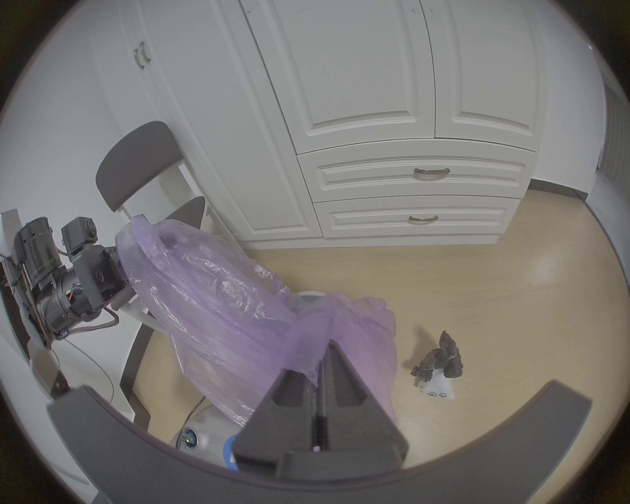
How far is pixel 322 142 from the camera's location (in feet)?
1.42

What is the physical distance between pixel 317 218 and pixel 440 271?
1.733ft

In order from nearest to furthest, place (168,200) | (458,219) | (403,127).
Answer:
(403,127), (458,219), (168,200)

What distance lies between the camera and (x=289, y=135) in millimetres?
431

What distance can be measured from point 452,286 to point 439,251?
0.549 feet

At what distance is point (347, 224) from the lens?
663 millimetres

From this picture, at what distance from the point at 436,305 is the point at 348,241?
1.410 feet

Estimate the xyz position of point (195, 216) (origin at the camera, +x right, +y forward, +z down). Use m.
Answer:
(-0.361, 0.445, -0.109)

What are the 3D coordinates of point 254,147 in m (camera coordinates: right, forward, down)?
(-0.194, 0.473, -0.336)

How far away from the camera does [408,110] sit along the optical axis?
31.2 centimetres

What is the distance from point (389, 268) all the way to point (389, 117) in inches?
20.46

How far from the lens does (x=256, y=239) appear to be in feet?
2.81

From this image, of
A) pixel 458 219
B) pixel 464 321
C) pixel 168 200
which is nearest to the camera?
pixel 464 321

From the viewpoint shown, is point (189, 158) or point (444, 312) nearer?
point (444, 312)

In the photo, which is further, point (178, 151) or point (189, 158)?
point (189, 158)

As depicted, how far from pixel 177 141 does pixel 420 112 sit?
0.81 m

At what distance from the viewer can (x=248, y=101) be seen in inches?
14.15

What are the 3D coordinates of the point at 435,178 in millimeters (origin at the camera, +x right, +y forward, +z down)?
(368, 427, -226)

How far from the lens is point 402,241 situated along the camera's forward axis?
26.53 inches

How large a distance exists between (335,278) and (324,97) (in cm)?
60.9

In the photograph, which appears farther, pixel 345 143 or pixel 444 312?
pixel 444 312

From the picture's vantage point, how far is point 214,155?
0.51 m

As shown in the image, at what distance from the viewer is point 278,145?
1.510 ft
